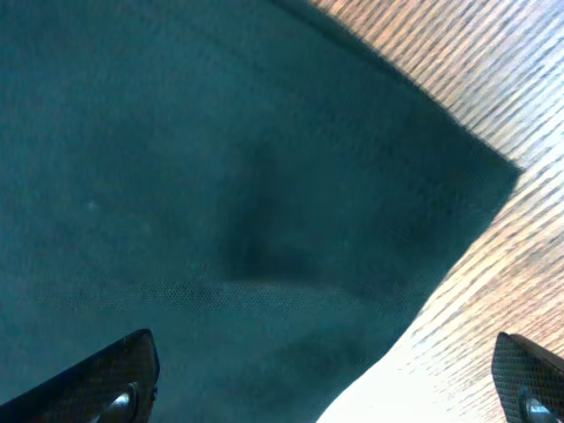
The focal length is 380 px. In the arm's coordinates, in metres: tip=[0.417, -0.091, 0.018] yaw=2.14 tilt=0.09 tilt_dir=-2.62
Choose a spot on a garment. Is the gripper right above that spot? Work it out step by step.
Garment: pixel (232, 195)
Where the gripper would land: (333, 290)
Gap right in the picture ≈ -0.030 m
Gap up in the picture ≈ 0.031 m
Picture right, in the arm's axes = (cos(yaw), sin(yaw)) = (cos(2.14), sin(2.14)) = (-0.539, 0.842)
Picture up, in the arm's axes = (-sin(yaw), cos(yaw)) = (-0.842, -0.539)
Move = gap right × picture right + gap up × picture up = -0.030 × (-0.539, 0.842) + 0.031 × (-0.842, -0.539) = (-0.010, -0.042) m
Goal = tip + move = (0.417, -0.091) + (-0.010, -0.042) = (0.407, -0.133) m
Length of the move = √((-0.010)² + (-0.042)²) = 0.043 m
Lined up (within 0.02 m)? 0.043 ≥ 0.02, so no
